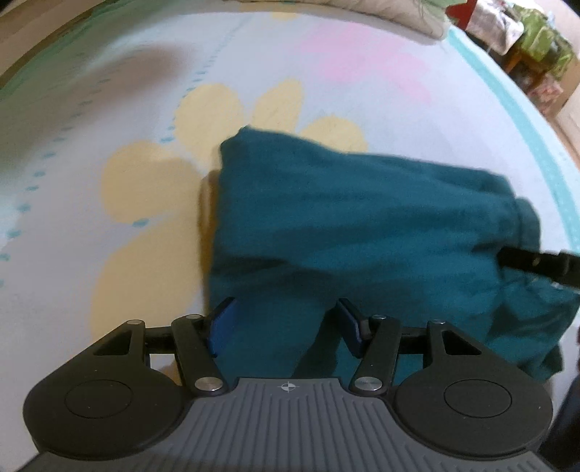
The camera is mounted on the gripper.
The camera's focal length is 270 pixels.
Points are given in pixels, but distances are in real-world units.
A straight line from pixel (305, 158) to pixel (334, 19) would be 51 centimetres long.
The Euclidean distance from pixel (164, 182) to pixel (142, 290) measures 8 centimetres.
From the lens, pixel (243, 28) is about 34 centimetres away.
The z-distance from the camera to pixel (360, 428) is 5 centimetres.
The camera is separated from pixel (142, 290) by 15 centimetres.
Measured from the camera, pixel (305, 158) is 15 centimetres away.
